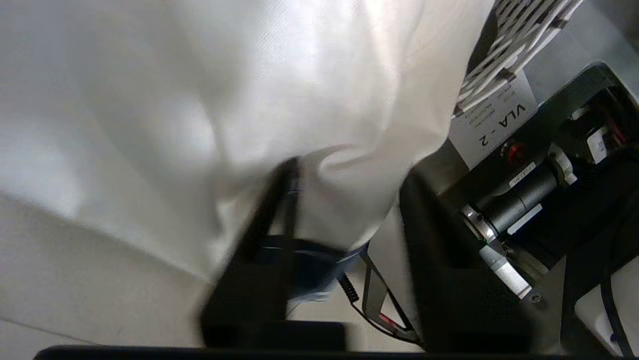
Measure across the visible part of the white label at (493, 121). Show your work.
Real size ≈ 9.9 cm
Edges: (455, 148), (532, 94)
Size in pixels = √((532 - 455)² + (148 - 94)²) = 94 px
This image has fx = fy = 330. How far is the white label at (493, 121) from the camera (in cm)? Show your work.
Depth = focal length × real size / size in pixels = 330 × 9.9 / 94 = 34.8 cm
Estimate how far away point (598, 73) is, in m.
0.366
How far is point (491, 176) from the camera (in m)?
0.395
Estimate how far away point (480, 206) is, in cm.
44.2
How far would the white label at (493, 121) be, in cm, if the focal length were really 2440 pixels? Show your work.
Depth = focal length × real size / size in pixels = 2440 × 9.9 / 94 = 257.0 cm
